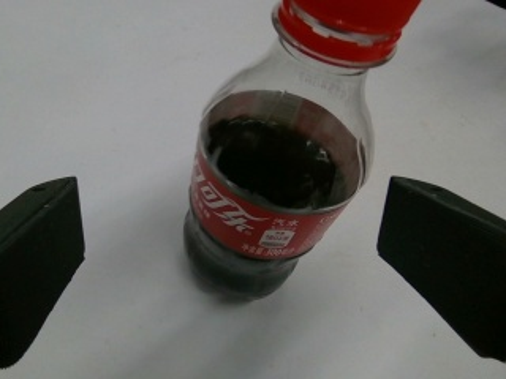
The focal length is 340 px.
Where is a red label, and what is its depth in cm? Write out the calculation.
Pixel: (271, 234)
Edge pixels: (189, 191), (318, 240)
Size in pixels = √((318 - 189)² + (240 - 191)²) = 138 px
Physical size ≈ 6.0 cm
Distance from the camera = focal length · physical size / size in pixels = 340 · 6.0 / 138 = 14.8 cm
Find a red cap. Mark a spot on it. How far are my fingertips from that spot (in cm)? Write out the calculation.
Where the fingertips would meet: pixel (239, 195), depth ≈ 11.2 cm
Red cap: pixel (347, 30), depth ≈ 9.7 cm
Forward = object depth - fingertip depth = 9.7 - 11.2 = -1.5 cm
Right of the fingertips ≈ 2.9 cm
Down from the fingertips ≈ -4.7 cm
Distance = √(forward² + right² + down²) = √((-1.5)² + 2.9² + (-4.7)²) = 5.7 cm
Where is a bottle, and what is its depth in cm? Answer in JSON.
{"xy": [282, 165], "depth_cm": 12.3}
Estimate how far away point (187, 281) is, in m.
0.195
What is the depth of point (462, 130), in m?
0.309
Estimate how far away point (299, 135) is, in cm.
12.2
